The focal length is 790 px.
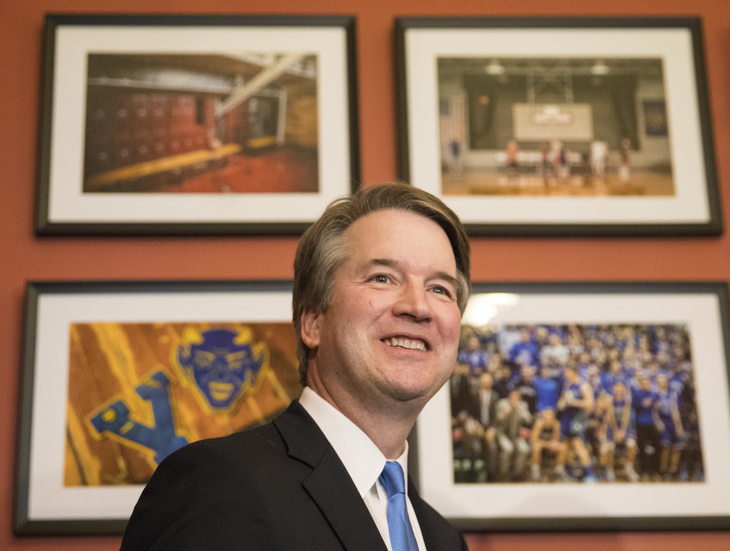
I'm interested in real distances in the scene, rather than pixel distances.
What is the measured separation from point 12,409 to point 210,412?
532mm

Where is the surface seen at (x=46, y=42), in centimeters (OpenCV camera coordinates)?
(-95, -69, 236)

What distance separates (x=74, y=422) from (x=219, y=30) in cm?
124

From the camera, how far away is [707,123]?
96.9 inches

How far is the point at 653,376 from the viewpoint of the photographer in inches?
90.2

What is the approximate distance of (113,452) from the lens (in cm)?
212

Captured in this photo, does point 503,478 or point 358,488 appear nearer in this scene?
point 358,488

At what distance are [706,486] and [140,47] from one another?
209cm

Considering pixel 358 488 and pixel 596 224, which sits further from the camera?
pixel 596 224

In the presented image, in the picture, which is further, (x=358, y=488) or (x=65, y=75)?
(x=65, y=75)

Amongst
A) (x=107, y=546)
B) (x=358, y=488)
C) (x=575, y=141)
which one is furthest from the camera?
(x=575, y=141)

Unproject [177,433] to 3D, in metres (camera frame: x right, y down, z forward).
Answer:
(-0.51, 0.43, 2.14)

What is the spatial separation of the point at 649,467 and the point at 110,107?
6.14 feet

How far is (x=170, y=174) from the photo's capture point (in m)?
2.32

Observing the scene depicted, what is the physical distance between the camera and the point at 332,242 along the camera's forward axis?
1779 mm

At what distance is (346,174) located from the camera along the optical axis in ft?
7.71

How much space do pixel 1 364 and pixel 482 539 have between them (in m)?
1.40

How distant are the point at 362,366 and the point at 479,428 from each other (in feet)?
2.44

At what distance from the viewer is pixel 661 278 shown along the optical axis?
2383 mm

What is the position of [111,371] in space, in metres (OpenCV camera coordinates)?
(-0.69, 0.26, 2.17)

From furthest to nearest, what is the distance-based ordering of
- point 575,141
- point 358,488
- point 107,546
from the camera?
point 575,141 → point 107,546 → point 358,488

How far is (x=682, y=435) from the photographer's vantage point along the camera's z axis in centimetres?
226

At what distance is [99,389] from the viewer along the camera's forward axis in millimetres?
2160
